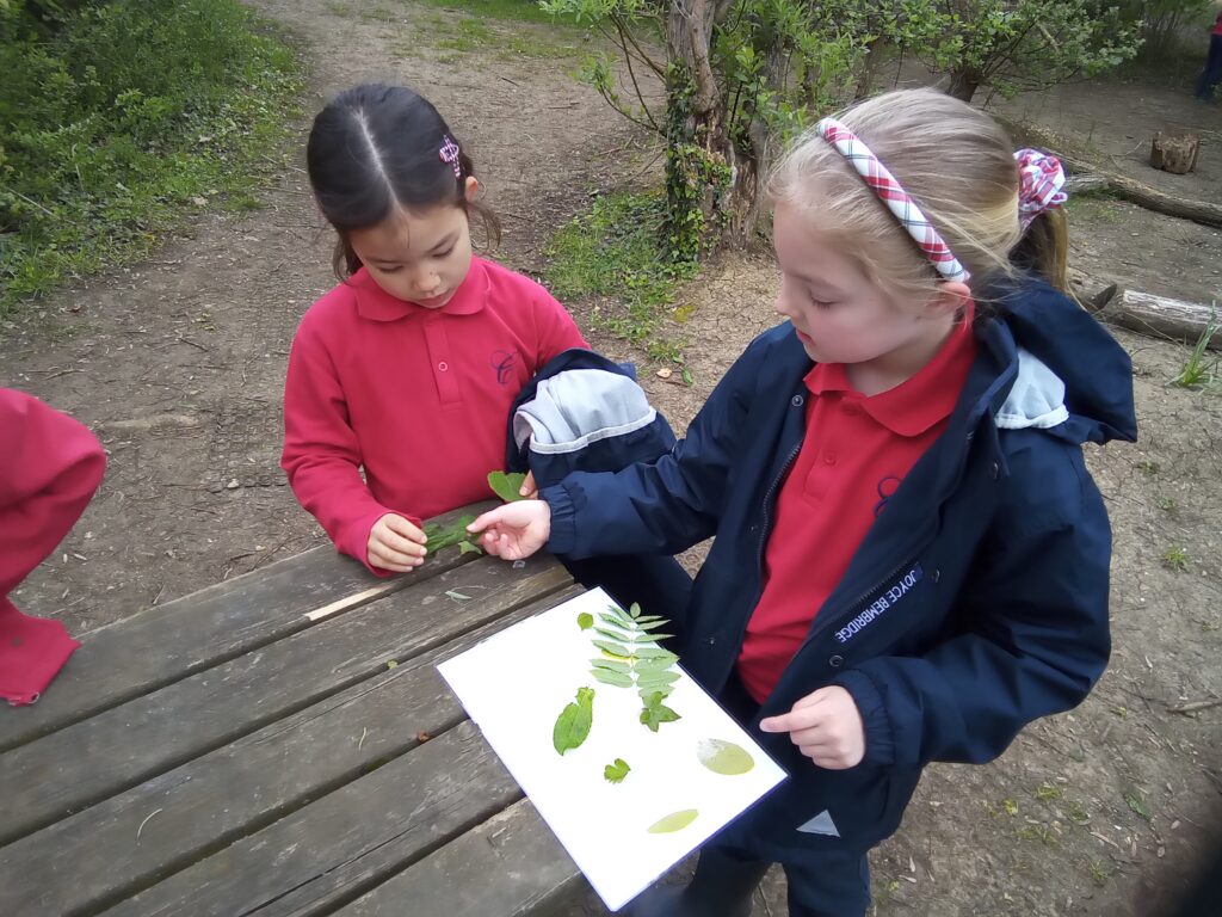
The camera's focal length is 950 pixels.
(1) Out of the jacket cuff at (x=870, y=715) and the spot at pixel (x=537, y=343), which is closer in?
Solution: jacket cuff at (x=870, y=715)
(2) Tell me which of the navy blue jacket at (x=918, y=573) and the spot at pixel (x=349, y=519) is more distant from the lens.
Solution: spot at pixel (x=349, y=519)
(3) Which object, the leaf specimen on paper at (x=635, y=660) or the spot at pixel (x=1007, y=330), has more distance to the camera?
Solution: leaf specimen on paper at (x=635, y=660)
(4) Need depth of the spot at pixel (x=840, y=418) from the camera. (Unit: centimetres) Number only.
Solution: 76.8
